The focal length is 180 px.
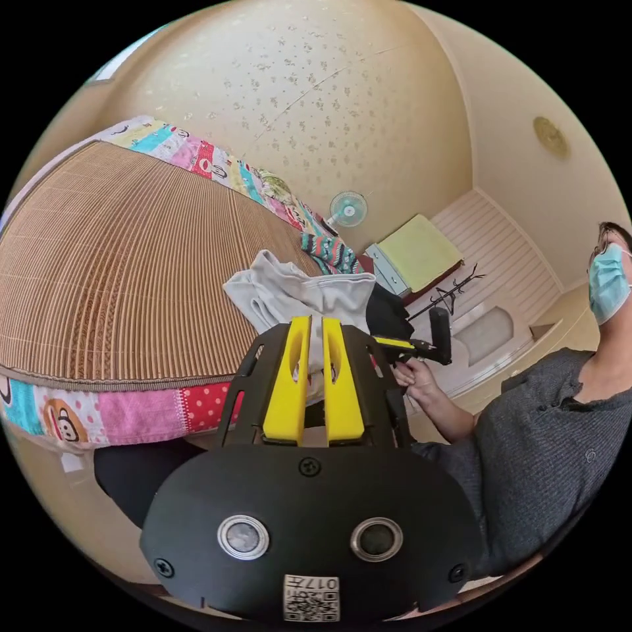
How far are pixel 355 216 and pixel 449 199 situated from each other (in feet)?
7.667

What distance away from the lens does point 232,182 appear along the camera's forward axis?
84.8cm

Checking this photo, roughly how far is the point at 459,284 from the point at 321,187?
8.302ft

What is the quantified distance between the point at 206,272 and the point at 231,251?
0.159 metres

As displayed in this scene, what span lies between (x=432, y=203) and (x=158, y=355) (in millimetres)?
3769

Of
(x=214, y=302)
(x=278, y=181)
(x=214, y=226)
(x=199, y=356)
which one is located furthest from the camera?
(x=278, y=181)

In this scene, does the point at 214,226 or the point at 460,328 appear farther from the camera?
the point at 460,328

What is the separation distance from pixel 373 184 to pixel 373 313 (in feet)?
6.495

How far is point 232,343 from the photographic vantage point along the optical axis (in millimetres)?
372

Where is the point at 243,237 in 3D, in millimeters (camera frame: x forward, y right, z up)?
(634, -282, 326)

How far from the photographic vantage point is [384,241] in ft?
9.323

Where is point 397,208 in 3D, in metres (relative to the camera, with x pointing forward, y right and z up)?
(2.354, 1.212, 1.744)

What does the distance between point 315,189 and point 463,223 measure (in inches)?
107.65

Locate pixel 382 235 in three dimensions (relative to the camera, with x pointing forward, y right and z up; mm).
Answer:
(2769, 1059, 1454)

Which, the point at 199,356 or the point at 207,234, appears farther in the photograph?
the point at 207,234

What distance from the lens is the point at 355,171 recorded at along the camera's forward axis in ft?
5.529

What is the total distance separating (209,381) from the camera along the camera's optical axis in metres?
0.286

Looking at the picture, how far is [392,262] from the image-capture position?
2741 millimetres

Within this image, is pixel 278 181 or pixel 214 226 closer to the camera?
pixel 214 226

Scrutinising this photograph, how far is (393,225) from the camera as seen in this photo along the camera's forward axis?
2653 millimetres

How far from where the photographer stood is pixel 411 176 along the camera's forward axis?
1890mm

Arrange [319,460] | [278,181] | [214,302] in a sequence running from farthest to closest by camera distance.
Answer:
[278,181] → [214,302] → [319,460]

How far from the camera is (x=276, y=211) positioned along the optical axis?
1.150m
